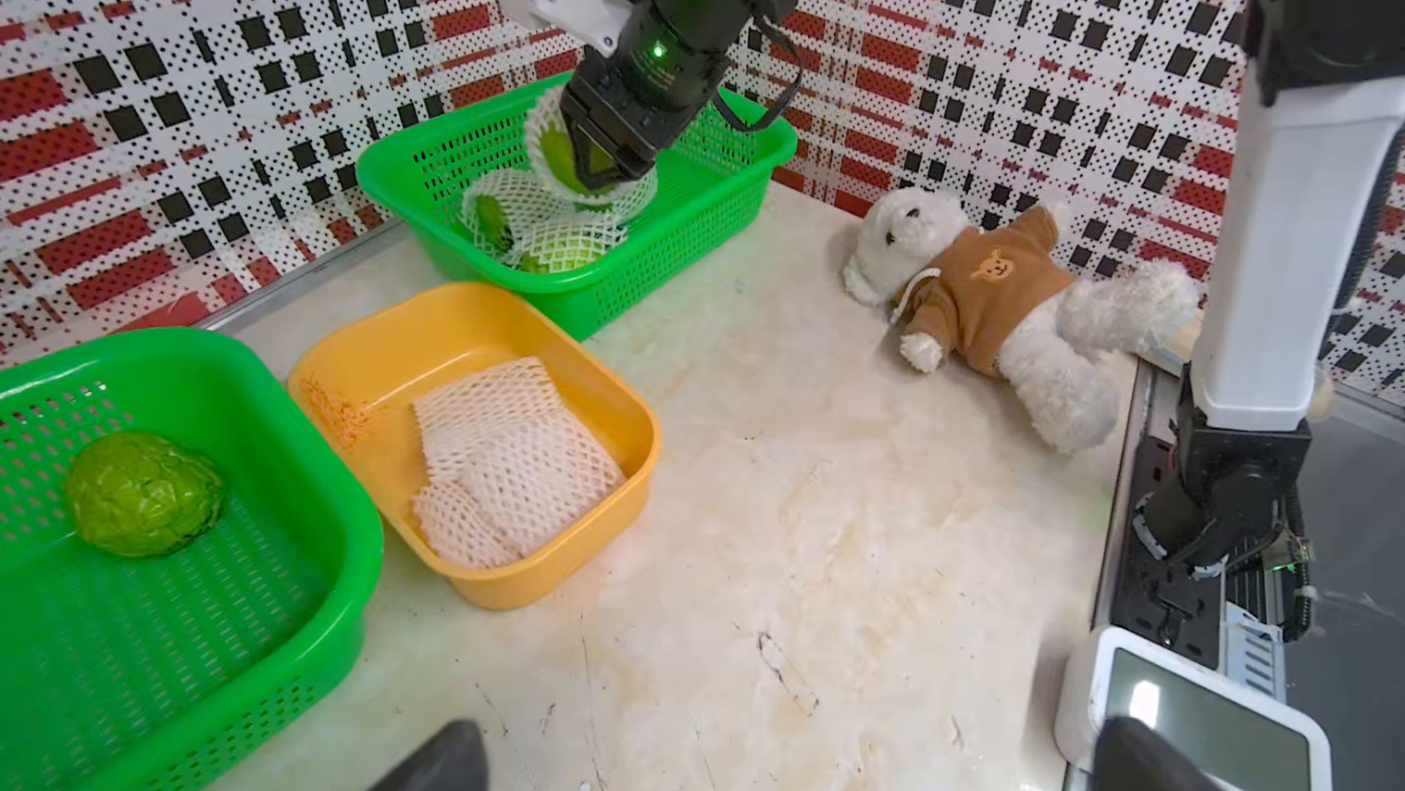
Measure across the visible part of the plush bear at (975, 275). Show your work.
Actual size: about 25.4 cm
Endpoints: (867, 214), (1103, 349)
Size in the image = sqrt((1103 - 867)^2 + (349 - 214)^2) = 272 px
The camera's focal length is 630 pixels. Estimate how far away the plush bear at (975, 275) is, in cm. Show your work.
Depth = focal length * actual size / size in the image = 630 * 25.4 / 272 = 58.8 cm
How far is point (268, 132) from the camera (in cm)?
55.0
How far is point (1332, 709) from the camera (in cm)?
43.2
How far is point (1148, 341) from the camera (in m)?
0.532
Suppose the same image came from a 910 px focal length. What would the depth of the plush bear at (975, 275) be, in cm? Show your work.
Depth = focal length * actual size / size in the image = 910 * 25.4 / 272 = 85.0 cm
